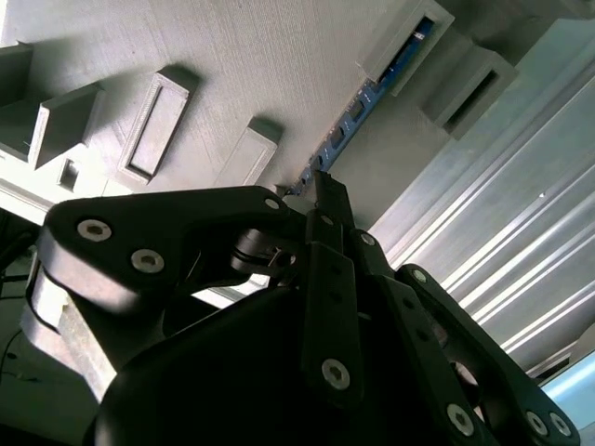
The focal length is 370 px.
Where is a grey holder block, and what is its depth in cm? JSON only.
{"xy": [172, 88], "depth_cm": 16.7}
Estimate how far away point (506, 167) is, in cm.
20.0
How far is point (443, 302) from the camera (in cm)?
11.6
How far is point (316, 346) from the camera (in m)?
0.070
